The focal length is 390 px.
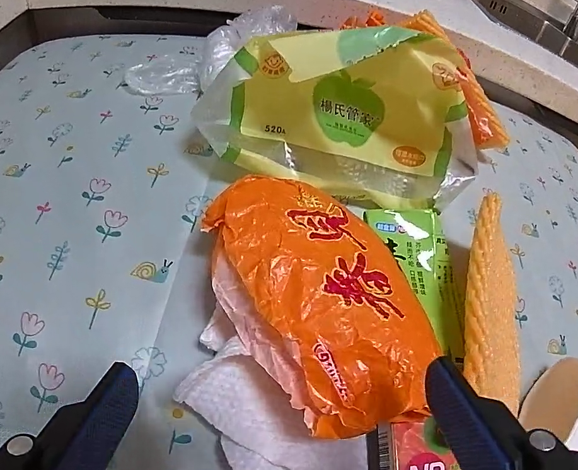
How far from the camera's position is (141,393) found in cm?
15.4

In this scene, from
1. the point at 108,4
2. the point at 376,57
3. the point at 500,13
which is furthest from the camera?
the point at 500,13

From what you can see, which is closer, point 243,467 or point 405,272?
point 243,467

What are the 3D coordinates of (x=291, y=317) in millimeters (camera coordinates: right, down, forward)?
(1, 30, 140)

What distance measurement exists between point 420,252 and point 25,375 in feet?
0.696

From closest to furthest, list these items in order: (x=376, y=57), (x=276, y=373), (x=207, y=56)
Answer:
(x=276, y=373)
(x=376, y=57)
(x=207, y=56)

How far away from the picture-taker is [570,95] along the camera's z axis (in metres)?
0.349

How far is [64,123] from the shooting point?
255 mm

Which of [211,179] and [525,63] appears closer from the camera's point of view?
[211,179]

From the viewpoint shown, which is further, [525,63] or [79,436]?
[525,63]

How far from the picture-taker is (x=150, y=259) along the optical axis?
0.197 meters

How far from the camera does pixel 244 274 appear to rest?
15.0 cm

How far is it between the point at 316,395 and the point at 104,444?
7.5cm

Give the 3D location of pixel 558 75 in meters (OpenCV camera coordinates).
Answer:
(0.318, -0.192, 0.349)

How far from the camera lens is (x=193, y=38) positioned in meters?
0.355

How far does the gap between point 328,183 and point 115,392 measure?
0.559 ft

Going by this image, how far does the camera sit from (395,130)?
22.4cm

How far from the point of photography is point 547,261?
247mm

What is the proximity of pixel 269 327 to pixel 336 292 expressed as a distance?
0.094 ft

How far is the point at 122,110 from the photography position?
27.0cm

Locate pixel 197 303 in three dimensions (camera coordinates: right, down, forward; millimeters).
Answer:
(-45, 34, 187)

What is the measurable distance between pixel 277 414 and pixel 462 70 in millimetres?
235

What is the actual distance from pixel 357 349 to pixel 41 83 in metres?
0.346
